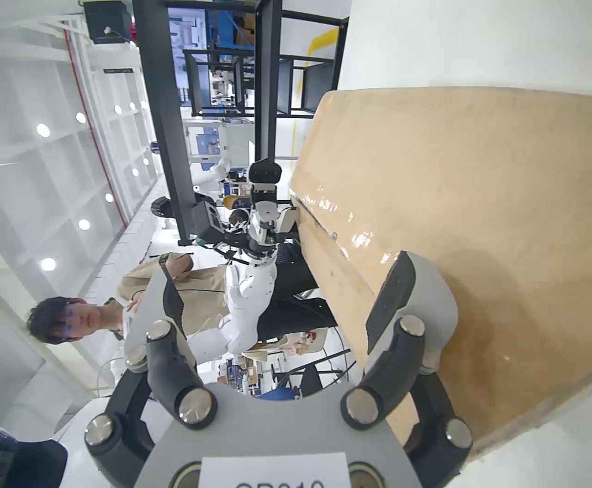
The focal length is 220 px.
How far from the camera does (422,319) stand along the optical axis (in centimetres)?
7.5

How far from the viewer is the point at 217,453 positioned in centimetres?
4.7

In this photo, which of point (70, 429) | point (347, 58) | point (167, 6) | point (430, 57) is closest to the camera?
point (430, 57)

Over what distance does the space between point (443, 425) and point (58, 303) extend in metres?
1.165

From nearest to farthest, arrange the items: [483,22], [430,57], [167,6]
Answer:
[483,22], [430,57], [167,6]

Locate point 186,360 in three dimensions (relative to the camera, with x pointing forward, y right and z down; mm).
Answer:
(72, -35, 40)

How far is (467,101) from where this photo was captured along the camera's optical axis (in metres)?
0.105

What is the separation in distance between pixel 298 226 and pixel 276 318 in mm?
635

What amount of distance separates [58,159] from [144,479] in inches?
216.72

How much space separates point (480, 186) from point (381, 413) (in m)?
0.108

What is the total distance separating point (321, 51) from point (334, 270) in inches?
88.44

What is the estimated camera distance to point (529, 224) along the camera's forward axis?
0.085m

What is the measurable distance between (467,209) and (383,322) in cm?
7.6

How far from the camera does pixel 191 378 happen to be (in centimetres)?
6.4

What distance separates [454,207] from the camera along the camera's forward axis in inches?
4.56

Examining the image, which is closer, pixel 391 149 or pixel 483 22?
pixel 391 149

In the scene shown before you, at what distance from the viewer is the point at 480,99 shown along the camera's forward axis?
9.9 centimetres

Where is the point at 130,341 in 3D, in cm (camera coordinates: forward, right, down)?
(7.9, -5.9, 3.7)

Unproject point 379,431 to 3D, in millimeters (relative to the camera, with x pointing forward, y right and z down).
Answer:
(51, 20, 45)

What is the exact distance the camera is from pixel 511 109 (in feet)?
0.287

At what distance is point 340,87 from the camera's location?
1.798ft

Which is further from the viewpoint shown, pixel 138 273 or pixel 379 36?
pixel 138 273
